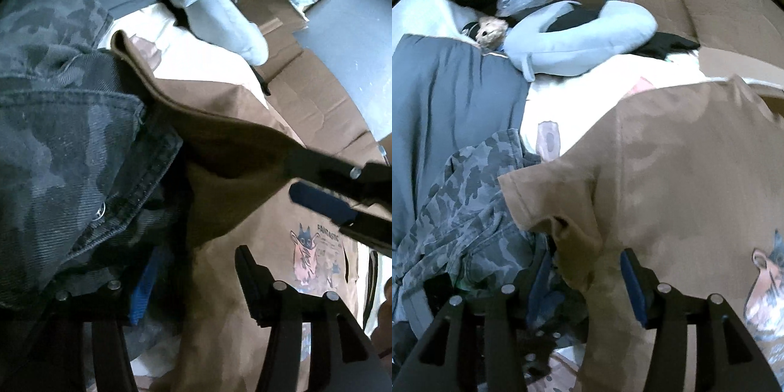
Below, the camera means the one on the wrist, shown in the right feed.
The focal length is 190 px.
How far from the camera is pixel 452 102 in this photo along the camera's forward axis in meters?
0.263

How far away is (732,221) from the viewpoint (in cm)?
13.7

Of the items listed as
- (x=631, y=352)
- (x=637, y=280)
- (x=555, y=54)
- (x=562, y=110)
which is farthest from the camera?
(x=562, y=110)

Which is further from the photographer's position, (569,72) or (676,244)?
(569,72)

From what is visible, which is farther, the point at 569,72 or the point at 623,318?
the point at 569,72

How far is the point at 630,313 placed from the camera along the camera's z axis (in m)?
0.159

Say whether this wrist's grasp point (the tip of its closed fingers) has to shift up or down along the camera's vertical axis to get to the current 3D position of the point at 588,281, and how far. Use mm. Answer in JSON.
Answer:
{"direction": "down", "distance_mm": 48}

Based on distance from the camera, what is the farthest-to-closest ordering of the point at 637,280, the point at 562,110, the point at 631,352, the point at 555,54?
the point at 562,110 > the point at 555,54 > the point at 631,352 > the point at 637,280

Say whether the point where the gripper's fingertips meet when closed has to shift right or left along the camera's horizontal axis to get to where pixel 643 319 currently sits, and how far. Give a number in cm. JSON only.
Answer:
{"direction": "right", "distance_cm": 2.4}

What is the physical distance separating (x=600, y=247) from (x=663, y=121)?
6.22 inches

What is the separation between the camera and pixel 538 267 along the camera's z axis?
0.301 feet

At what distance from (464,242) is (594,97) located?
27.7 centimetres

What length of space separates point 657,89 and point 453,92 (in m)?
0.370

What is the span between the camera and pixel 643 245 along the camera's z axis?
6.88 inches

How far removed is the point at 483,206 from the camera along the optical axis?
0.248 m

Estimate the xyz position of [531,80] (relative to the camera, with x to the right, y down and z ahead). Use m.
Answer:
(-0.092, -0.189, 0.252)

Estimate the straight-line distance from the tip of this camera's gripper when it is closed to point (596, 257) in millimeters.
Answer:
59

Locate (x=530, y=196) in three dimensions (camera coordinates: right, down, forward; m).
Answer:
(-0.063, 0.001, 0.199)

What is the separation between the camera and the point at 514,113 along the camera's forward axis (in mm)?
323

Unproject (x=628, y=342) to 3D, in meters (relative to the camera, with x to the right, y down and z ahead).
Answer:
(0.044, 0.153, 0.146)

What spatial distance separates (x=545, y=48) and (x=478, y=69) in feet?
0.572

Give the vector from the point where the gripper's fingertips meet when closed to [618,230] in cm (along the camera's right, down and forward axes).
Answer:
(3.1, -0.6, 6.0)

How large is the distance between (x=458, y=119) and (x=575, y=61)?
249 millimetres

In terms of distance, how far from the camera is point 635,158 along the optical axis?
196mm

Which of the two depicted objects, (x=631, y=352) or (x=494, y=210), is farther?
(x=494, y=210)

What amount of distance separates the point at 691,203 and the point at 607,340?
170 mm

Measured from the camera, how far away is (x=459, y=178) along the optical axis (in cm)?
28.4
